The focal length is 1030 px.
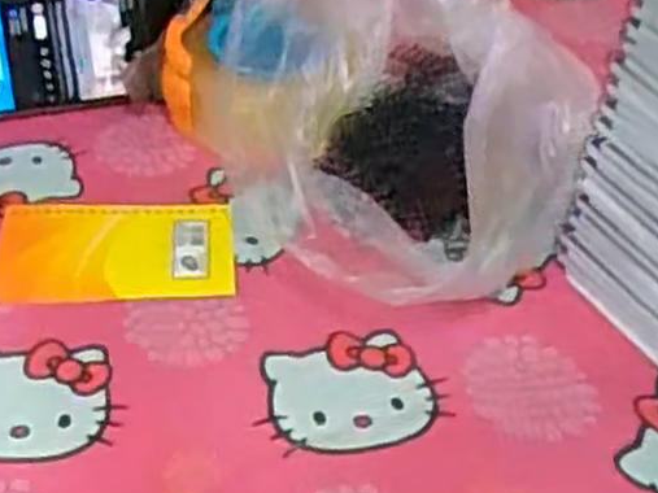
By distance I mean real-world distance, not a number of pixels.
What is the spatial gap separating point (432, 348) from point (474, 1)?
312 millimetres

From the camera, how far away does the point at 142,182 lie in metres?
0.635

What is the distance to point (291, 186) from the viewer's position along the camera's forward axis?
613mm

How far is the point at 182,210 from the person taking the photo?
60.7 cm

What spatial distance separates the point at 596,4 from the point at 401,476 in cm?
55.0

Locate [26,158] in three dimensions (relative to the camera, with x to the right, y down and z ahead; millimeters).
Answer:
(-190, -55, 642)

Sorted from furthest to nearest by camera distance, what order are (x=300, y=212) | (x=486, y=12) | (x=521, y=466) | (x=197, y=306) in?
(x=486, y=12), (x=300, y=212), (x=197, y=306), (x=521, y=466)

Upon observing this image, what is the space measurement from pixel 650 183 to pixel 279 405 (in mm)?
212

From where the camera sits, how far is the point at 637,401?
0.512m

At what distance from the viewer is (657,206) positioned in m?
0.513

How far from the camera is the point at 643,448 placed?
1.607ft

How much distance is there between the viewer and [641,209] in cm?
52.4

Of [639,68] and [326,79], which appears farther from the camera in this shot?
[326,79]

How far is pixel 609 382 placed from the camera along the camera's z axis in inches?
20.58

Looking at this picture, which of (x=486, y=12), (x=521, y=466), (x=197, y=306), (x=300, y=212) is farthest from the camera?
(x=486, y=12)

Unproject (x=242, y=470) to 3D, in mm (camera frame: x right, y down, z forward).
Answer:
(-39, 100, 468)

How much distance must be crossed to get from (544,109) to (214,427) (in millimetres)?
273

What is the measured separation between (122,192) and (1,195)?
2.81 inches

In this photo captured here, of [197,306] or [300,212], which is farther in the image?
[300,212]

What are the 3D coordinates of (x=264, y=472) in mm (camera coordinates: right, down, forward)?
(-29, 101, 467)

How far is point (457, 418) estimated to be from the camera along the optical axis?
499 millimetres

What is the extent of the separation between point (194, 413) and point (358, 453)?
0.080 meters

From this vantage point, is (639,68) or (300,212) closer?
(639,68)
